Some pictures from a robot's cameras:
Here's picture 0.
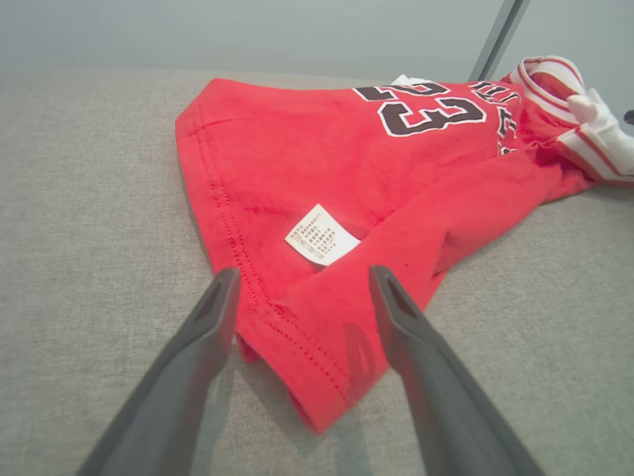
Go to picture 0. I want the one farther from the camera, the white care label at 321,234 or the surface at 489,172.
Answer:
the surface at 489,172
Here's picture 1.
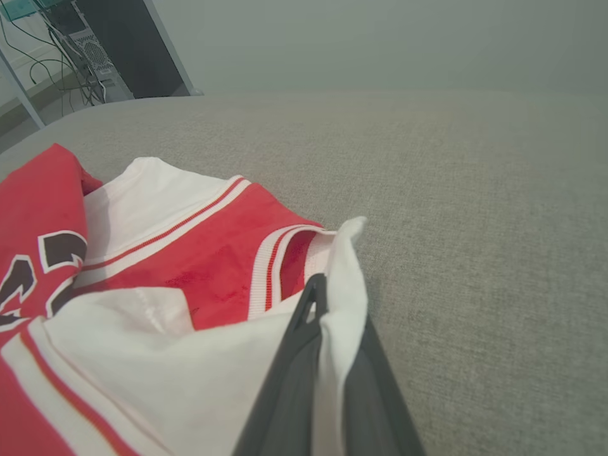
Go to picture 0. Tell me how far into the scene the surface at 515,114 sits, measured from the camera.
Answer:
277 millimetres
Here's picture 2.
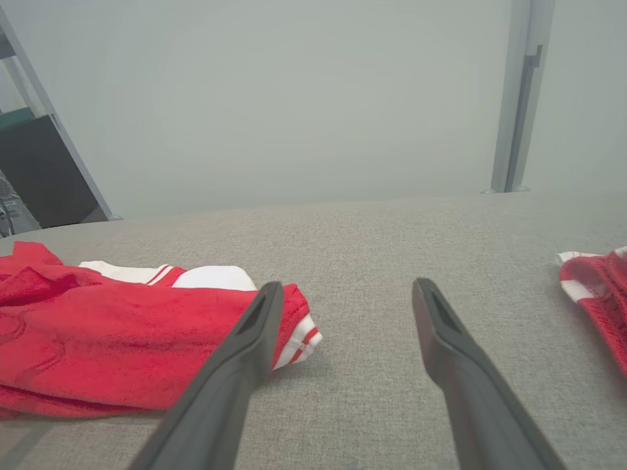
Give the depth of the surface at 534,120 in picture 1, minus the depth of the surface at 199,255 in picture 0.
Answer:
45 millimetres
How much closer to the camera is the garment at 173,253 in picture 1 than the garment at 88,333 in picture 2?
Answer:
44 millimetres
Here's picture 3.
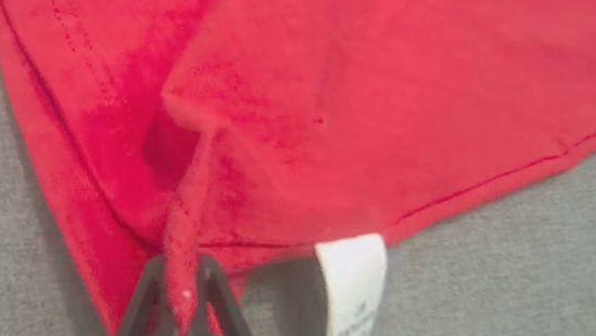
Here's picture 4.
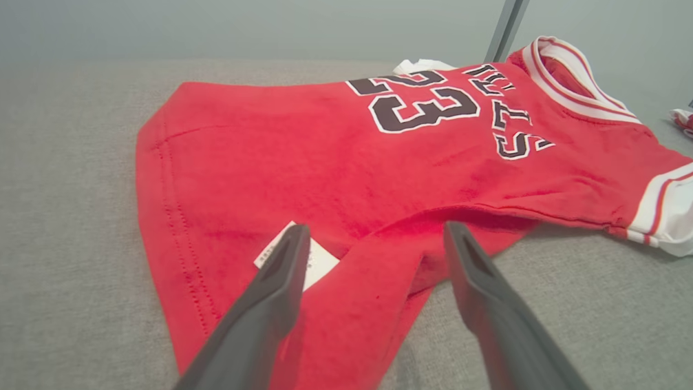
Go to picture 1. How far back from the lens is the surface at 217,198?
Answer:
202 millimetres
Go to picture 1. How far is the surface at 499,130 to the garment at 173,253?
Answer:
220 millimetres
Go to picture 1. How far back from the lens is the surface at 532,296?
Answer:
121 millimetres
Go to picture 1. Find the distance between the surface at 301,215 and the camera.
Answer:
184 millimetres
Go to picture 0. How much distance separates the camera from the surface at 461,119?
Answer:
240 millimetres
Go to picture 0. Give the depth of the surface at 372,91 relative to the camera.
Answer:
260 millimetres
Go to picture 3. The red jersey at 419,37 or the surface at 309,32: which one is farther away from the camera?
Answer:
the red jersey at 419,37
